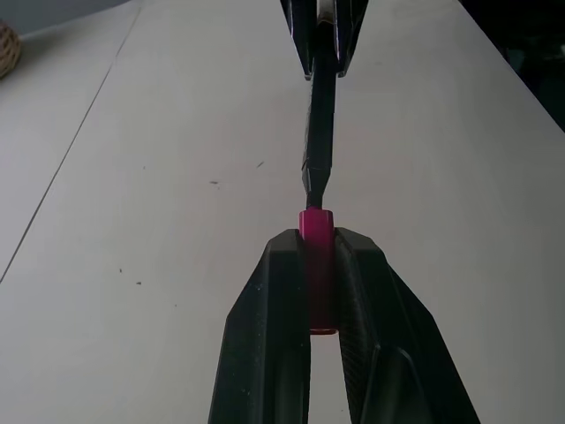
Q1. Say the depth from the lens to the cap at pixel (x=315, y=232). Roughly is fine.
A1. 9 centimetres

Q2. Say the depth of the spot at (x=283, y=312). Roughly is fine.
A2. 6 centimetres

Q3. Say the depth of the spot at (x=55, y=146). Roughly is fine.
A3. 32 centimetres

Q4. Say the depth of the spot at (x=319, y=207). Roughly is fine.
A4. 10 centimetres

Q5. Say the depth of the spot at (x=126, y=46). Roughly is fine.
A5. 43 centimetres

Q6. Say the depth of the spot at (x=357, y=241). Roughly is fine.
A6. 8 centimetres

